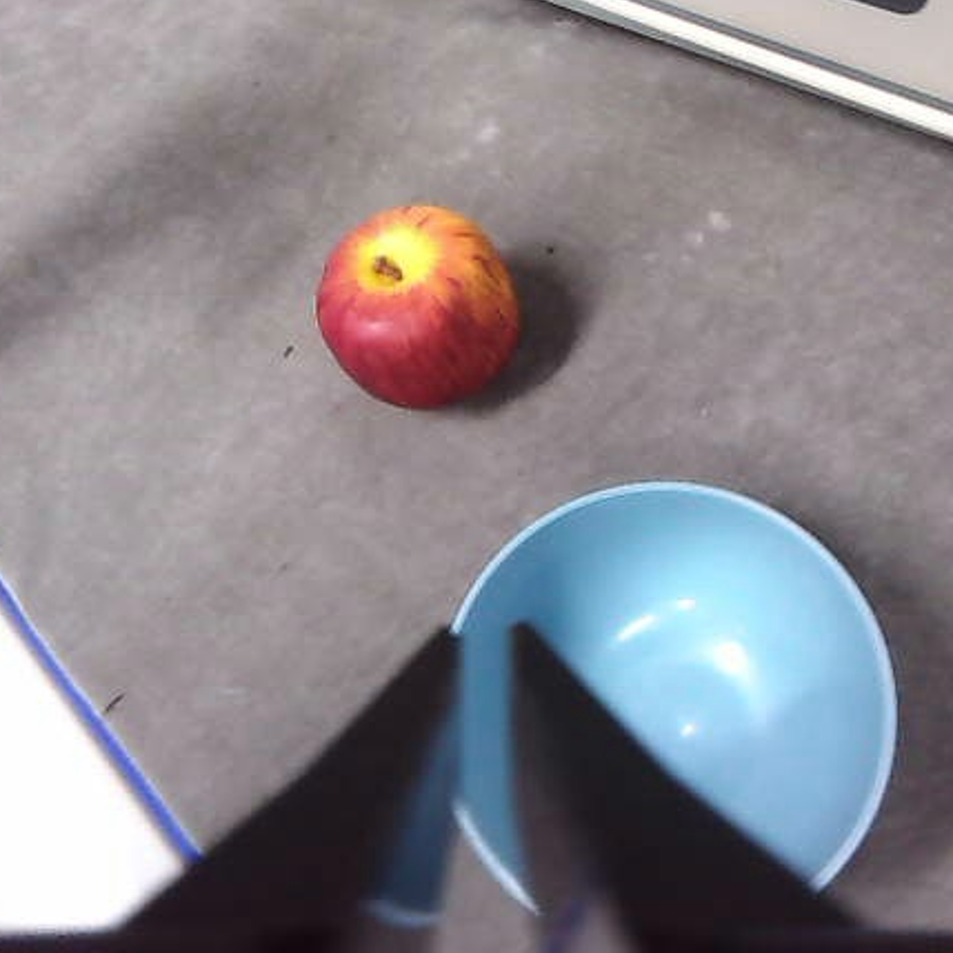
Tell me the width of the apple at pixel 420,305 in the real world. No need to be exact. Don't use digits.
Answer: Seven centimetres
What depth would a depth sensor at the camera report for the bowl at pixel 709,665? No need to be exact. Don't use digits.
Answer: Thirty-two centimetres
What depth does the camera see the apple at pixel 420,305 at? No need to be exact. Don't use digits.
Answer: Thirty-five centimetres
